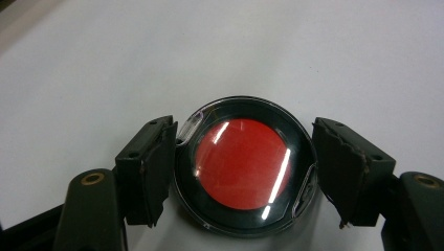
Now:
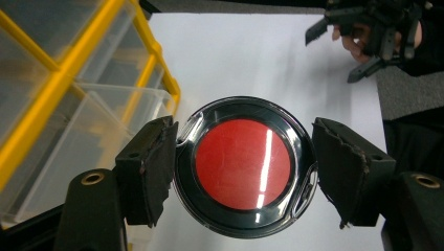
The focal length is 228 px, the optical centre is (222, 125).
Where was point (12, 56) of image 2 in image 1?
out of view
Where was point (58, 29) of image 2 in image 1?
out of view
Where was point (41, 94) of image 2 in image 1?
out of view
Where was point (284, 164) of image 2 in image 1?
moved
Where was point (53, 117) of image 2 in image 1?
out of view
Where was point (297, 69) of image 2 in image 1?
out of view
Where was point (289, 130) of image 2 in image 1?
moved
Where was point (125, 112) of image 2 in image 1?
out of view
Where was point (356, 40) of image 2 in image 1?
out of view
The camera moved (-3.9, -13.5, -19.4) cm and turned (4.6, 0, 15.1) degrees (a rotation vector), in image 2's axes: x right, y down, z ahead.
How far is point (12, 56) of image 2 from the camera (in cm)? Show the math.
In image 1: out of view, so can't triangulate
Depth by eye ~ 16.1 cm
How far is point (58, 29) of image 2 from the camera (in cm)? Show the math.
In image 1: out of view, so can't triangulate
Depth by eye ~ 19.7 cm
